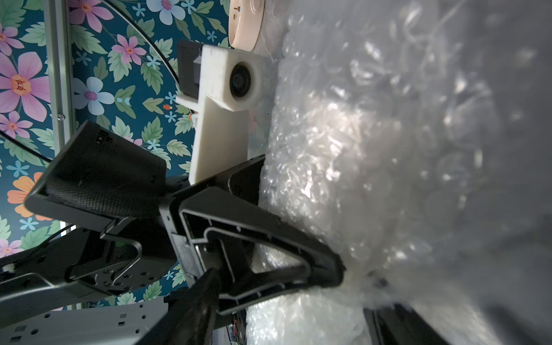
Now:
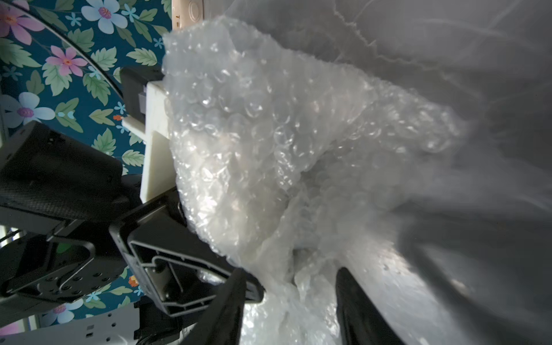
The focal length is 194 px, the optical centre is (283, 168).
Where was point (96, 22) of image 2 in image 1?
[157, 13]
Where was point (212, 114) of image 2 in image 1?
moved
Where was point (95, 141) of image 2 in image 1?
[145, 128]
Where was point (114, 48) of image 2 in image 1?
[170, 39]
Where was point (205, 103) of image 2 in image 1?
moved
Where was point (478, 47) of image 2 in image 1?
out of view
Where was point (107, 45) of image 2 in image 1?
[165, 36]
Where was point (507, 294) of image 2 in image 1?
out of view
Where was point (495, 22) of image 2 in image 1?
out of view
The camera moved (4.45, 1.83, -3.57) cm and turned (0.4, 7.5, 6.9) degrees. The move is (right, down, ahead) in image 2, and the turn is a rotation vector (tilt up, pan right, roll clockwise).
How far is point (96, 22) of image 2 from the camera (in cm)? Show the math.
In image 1: (157, 13)
Lens distortion: small, but non-square pixels can throw off triangulation
Depth ≈ 52.3 cm
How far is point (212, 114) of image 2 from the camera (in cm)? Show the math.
In image 1: it moved, so can't triangulate
Depth ≈ 7.8 cm
